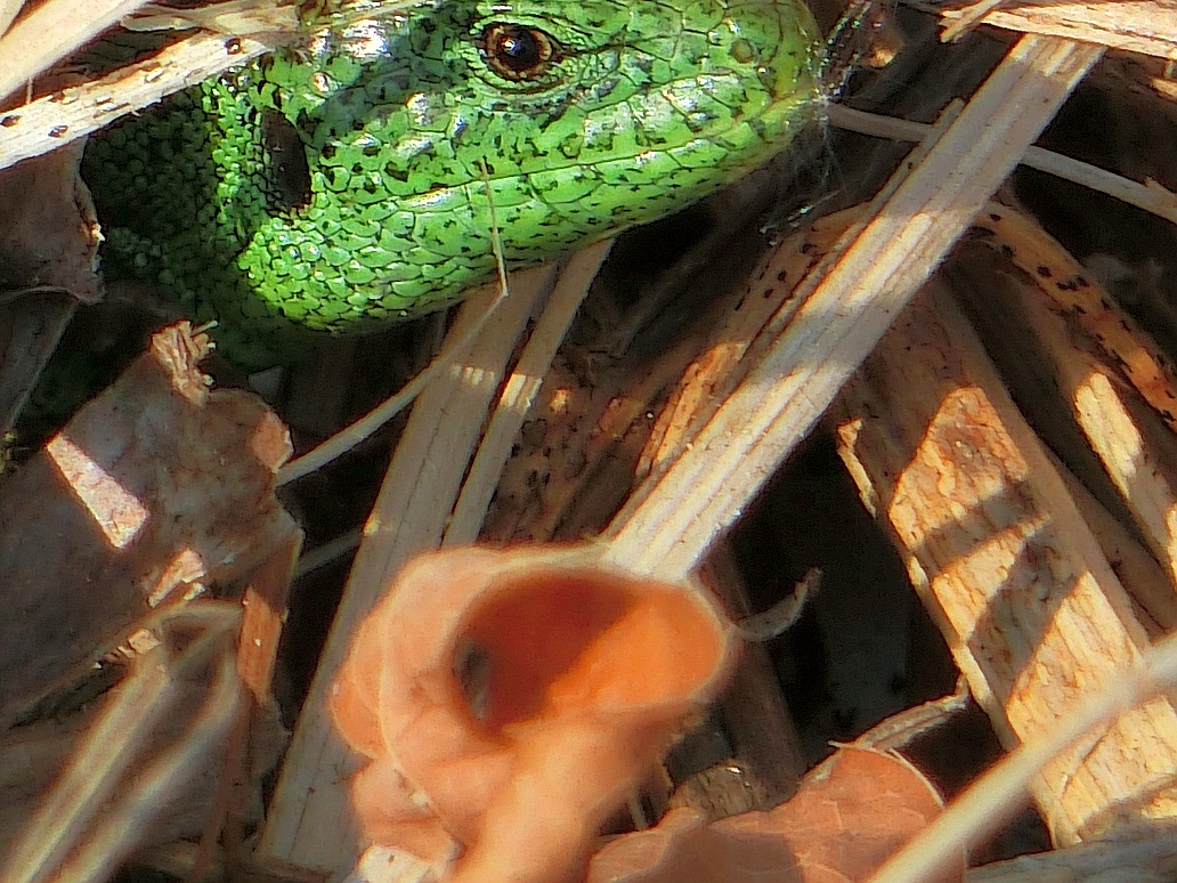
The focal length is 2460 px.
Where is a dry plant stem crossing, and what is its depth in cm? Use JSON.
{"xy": [849, 314], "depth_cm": 8.5}
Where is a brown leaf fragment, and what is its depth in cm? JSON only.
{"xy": [120, 524], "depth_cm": 8.1}
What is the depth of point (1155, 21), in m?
0.085
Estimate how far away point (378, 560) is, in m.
0.085
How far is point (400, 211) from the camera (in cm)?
8.9
